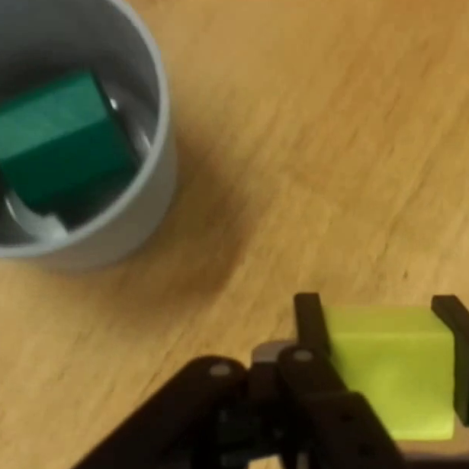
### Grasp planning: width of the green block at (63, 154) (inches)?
1.6 inches

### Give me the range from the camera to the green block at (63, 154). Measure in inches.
7.1 inches

